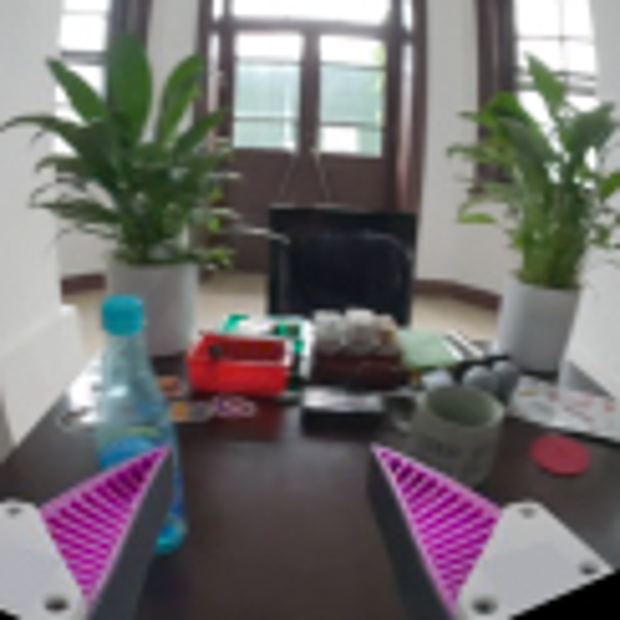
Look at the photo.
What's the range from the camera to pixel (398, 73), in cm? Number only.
341.7
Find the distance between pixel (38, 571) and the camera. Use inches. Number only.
2.4
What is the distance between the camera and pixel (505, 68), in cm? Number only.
300.2
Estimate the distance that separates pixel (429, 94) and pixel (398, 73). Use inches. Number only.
16.7
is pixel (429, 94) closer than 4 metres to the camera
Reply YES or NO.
YES
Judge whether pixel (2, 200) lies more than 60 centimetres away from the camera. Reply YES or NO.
YES
